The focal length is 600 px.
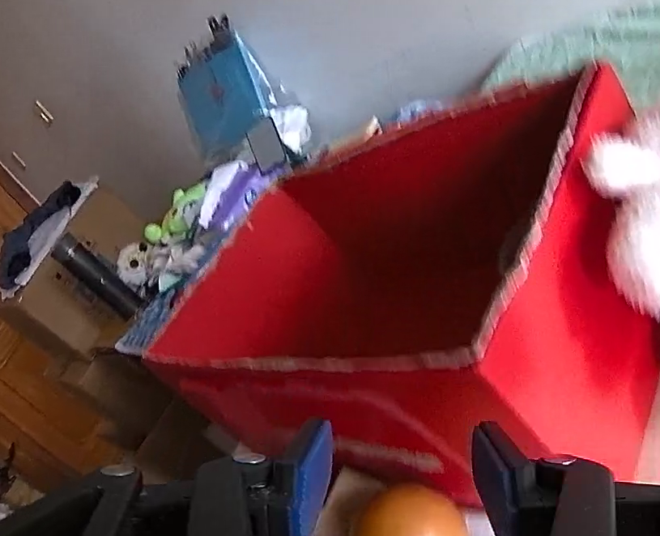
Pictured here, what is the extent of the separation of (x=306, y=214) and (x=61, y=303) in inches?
37.96

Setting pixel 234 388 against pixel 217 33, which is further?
pixel 217 33

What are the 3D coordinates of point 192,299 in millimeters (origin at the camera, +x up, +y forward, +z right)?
(-22, 431, -100)

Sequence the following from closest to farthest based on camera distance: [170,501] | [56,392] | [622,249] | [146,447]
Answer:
[170,501]
[622,249]
[146,447]
[56,392]

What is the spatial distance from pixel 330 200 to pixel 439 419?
0.919 feet

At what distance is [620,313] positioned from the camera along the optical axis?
24.4 centimetres

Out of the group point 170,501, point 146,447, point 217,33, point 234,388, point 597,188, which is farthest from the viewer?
point 146,447

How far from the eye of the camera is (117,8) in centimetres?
115.0

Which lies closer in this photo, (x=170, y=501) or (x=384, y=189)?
(x=170, y=501)

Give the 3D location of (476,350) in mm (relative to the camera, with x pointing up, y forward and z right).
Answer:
(-26, 184, 45)

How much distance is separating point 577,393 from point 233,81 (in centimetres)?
94.3

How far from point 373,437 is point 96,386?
3.993 feet

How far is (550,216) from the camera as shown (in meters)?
0.21

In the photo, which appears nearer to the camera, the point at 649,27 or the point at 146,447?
the point at 649,27

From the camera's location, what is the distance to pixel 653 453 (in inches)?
9.52

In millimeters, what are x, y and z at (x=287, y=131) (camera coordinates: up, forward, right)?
(236, 1030, -77)

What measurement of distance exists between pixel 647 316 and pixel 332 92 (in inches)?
32.99

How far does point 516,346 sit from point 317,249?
1.073 ft

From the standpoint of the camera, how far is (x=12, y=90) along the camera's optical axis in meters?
1.74

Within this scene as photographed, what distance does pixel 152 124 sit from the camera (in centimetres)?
141.1

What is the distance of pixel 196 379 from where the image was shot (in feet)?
1.14

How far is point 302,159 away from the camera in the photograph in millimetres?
994

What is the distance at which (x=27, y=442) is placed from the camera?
7.470 ft
